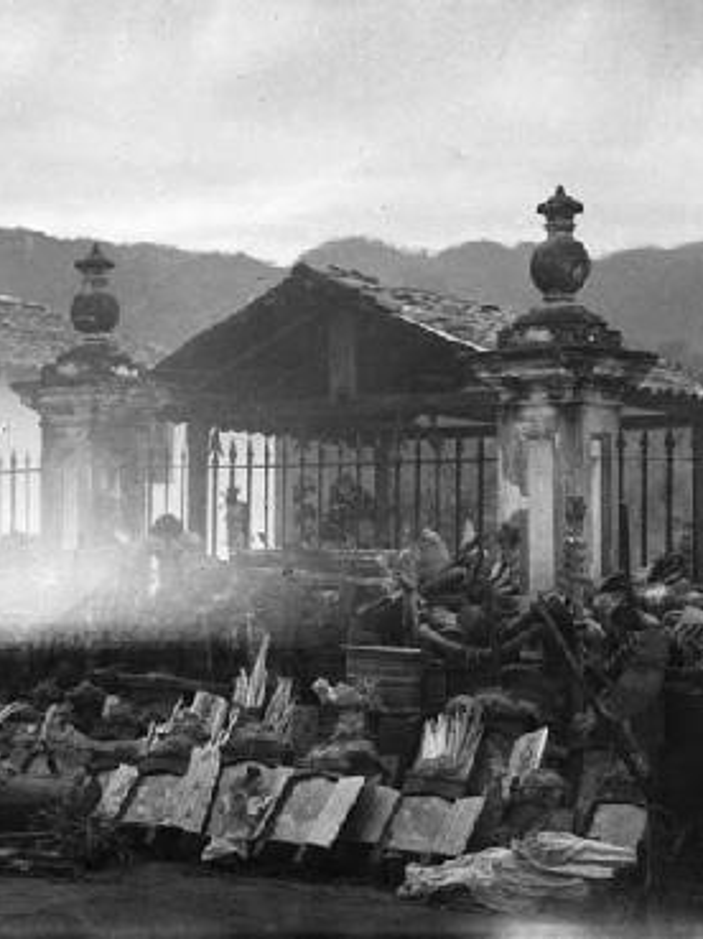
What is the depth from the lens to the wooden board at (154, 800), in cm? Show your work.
Edges: (163, 774), (140, 826)
True span across the view ≈ 30.8 cm
Span in the image = √((163 - 140)² + (826 - 774)²) = 57 px
Focal length ≈ 1510 px
Depth = focal length × true span / span in the image = 1510 × 30.8 / 57 = 815.9 cm
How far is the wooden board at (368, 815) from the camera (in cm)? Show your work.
Edges: (384, 785), (356, 845)
True span across the view ≈ 33.5 cm
Span in the image = √((384 - 356)² + (845 - 785)²) = 66 px
Depth = focal length × true span / span in the image = 1510 × 33.5 / 66 = 766.4 cm
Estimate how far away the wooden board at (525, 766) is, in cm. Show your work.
Edges: (529, 732), (507, 797)
True span across the view ≈ 35.5 cm
Span in the image = √((529 - 507)² + (797 - 732)²) = 69 px
Depth = focal length × true span / span in the image = 1510 × 35.5 / 69 = 776.9 cm
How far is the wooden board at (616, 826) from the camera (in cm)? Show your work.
Edges: (592, 816), (645, 830)
True span across the view ≈ 26.2 cm
Span in the image = √((645 - 592)² + (830 - 816)²) = 55 px
Depth = focal length × true span / span in the image = 1510 × 26.2 / 55 = 719.3 cm
